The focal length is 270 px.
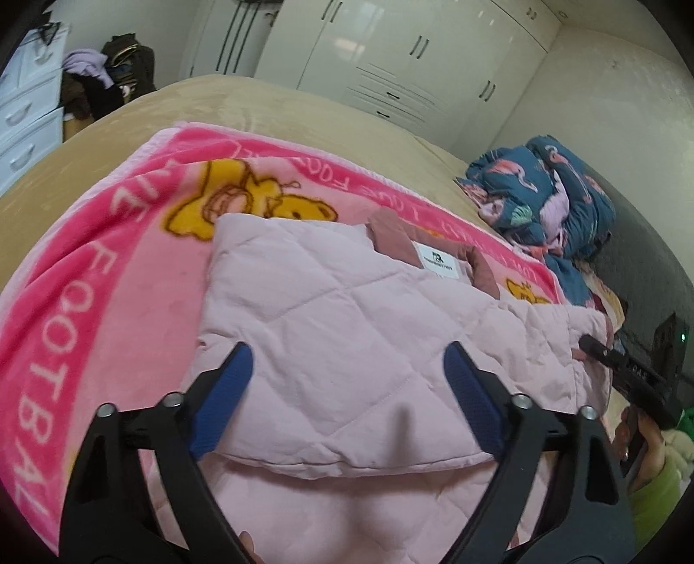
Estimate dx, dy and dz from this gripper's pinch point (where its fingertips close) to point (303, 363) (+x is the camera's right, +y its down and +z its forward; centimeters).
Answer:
(-2.4, 1.5, 1.4)

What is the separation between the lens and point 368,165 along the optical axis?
0.643 m

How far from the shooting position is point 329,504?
12.2 cm

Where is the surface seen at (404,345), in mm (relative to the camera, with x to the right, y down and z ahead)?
(39, 47, 174)

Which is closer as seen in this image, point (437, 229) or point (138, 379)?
point (138, 379)

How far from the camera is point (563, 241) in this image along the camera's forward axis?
0.780 metres

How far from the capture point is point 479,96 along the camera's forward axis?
1903 millimetres

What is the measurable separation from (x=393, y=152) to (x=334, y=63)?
5.189 feet

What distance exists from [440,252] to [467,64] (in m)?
2.465

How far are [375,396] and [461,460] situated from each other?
0.076 meters

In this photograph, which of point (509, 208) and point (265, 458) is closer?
point (265, 458)

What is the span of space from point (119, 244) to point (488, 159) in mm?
1488

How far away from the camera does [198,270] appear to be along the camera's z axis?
8.98 inches

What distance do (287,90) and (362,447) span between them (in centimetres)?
136.3

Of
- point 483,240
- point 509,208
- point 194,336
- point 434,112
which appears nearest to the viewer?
point 194,336

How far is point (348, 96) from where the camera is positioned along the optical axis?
6.377ft

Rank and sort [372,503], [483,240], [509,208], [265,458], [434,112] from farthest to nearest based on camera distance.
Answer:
[434,112], [509,208], [483,240], [372,503], [265,458]

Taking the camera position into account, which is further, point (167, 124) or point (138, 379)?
point (167, 124)

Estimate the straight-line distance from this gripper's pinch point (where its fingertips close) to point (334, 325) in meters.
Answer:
0.037

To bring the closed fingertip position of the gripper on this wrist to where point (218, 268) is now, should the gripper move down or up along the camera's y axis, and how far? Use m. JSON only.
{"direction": "up", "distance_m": 0.040}

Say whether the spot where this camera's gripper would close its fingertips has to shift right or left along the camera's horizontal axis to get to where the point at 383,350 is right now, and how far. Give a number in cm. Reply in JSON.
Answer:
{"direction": "right", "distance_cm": 2.4}

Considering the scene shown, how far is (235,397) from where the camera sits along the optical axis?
0.292 feet

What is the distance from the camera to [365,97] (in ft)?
6.412

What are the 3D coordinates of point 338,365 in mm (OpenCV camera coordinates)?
(-5, 52, 150)

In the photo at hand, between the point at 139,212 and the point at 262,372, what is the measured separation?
24.0 cm

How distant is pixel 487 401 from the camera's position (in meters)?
0.070

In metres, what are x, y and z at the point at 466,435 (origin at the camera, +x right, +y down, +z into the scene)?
(0.079, 0.105, 0.140)
